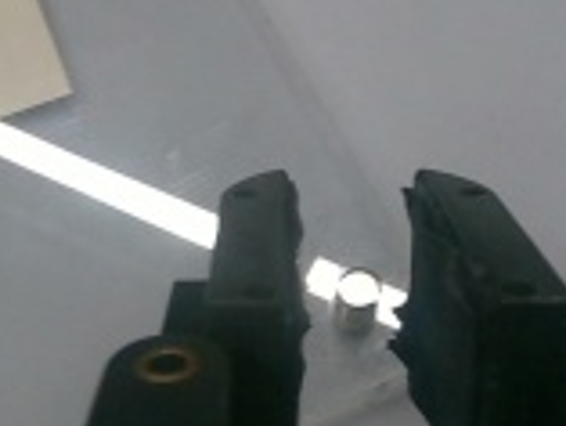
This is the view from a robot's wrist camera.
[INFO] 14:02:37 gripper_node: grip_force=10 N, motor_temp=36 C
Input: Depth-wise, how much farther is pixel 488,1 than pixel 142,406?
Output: 0.121 m
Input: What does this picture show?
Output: Two dark gripper fingers are open around a small, shiny metal cylinder on a grey surface, with a pale tan object in the upper left corner.
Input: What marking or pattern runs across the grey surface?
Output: A bright white band, which looks like reflected light, runs diagonally across it.
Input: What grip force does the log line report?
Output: 10 N
